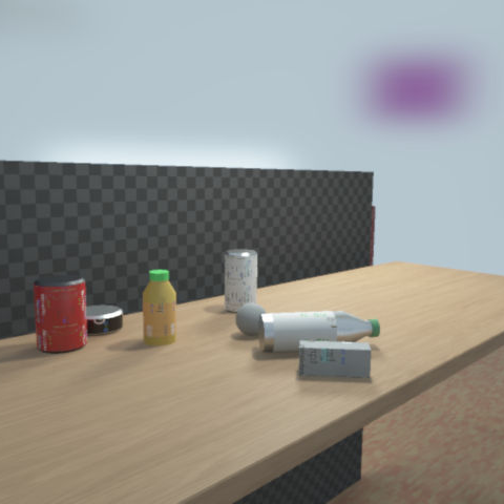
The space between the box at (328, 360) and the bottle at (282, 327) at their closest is 4.8 cm.
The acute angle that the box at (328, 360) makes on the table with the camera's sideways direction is 6 deg.
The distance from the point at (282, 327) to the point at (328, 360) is 10.7 cm.
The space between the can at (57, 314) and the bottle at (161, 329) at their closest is 8.7 cm.
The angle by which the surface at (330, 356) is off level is 90 deg.
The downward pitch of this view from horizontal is 8 deg.
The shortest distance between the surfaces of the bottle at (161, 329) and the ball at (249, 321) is 10.1 cm.
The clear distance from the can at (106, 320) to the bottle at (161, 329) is 6.7 cm.
